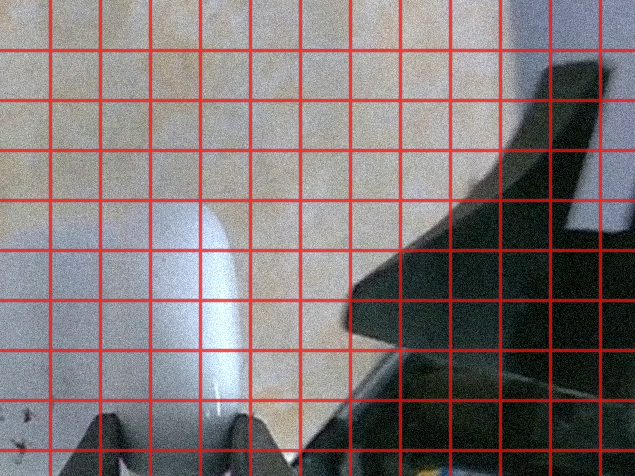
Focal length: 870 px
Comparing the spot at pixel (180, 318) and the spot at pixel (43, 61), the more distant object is the spot at pixel (43, 61).
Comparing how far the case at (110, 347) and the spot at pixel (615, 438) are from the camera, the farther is the spot at pixel (615, 438).
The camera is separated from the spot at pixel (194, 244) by 143 millimeters.
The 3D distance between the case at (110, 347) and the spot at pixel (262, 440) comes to 30 millimeters.
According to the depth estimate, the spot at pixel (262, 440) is 134 millimeters from the camera.
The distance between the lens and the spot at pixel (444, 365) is 559 millimeters.
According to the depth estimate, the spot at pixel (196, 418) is 135 millimeters from the camera.
